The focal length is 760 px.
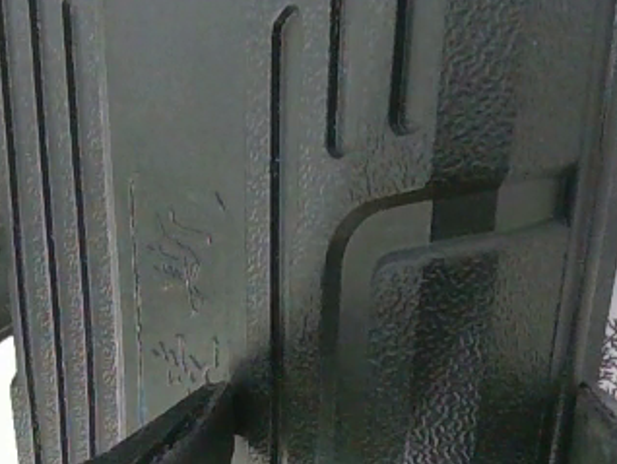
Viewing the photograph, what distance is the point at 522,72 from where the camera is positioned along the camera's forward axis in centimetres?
10.2

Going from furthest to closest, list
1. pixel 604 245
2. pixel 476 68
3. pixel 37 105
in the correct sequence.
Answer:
pixel 37 105, pixel 604 245, pixel 476 68

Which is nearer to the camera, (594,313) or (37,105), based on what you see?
(594,313)

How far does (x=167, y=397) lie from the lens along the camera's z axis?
16.1 cm

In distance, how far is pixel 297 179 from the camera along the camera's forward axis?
122 mm

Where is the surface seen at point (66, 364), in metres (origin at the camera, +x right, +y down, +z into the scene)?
(-0.056, 0.031, 0.184)

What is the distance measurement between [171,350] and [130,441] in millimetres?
46

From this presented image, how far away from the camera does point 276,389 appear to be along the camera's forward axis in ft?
0.44

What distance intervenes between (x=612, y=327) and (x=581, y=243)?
0.04m

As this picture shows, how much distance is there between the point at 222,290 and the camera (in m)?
0.14

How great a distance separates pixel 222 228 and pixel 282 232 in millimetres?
16

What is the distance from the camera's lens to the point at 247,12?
0.404ft

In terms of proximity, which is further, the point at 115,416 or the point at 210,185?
the point at 115,416

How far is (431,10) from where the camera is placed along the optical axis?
0.10m

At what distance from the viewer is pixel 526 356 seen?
0.12 metres

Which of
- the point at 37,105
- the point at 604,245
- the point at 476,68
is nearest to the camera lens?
the point at 476,68

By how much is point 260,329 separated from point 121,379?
2.00 inches

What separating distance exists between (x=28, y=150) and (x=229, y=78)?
0.223 feet

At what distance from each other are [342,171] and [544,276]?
0.04 m

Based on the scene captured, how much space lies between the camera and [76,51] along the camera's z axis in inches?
6.19

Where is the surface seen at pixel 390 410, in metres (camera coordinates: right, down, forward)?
(0.013, 0.027, 0.115)

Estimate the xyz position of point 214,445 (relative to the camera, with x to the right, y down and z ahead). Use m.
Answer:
(-0.015, 0.035, 0.126)

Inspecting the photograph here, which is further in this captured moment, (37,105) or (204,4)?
(37,105)
